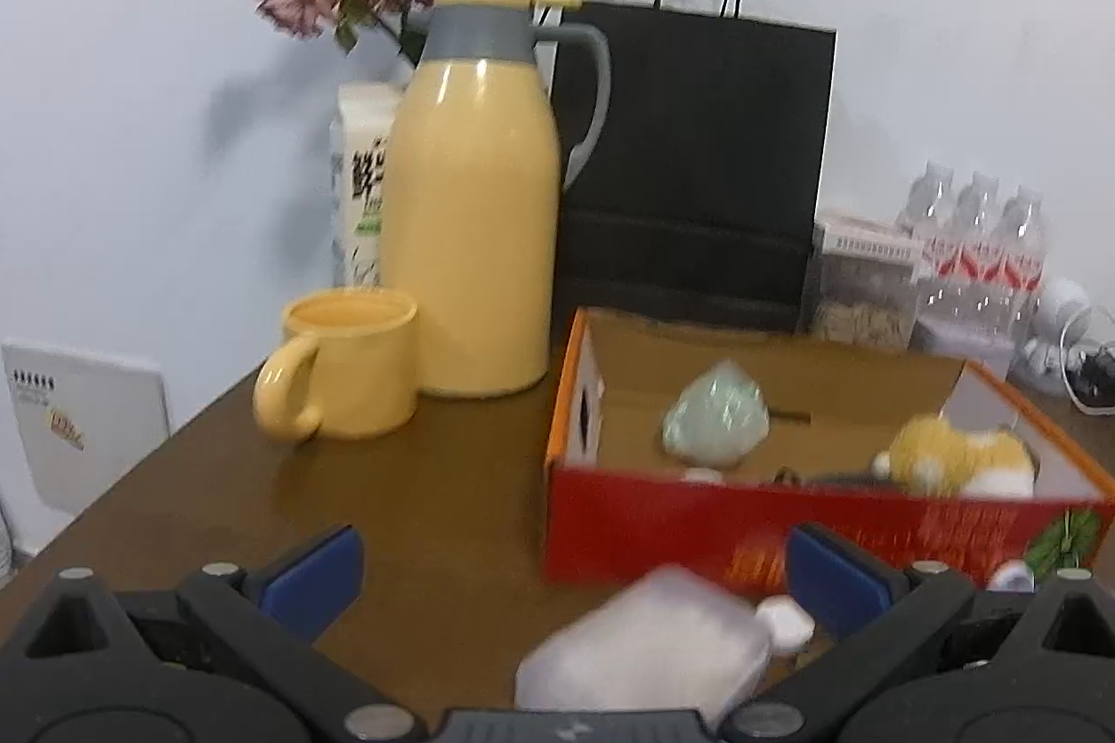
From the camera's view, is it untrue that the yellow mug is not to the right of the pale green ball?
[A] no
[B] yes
[A]
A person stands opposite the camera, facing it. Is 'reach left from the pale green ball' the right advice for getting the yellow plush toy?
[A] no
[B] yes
[B]
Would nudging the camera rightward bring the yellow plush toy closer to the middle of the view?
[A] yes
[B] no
[A]
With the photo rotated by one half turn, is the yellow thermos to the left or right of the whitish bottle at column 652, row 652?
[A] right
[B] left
[A]
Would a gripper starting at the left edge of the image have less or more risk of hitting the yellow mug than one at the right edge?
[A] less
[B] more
[B]
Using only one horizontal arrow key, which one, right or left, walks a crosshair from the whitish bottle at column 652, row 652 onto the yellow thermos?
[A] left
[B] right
[A]
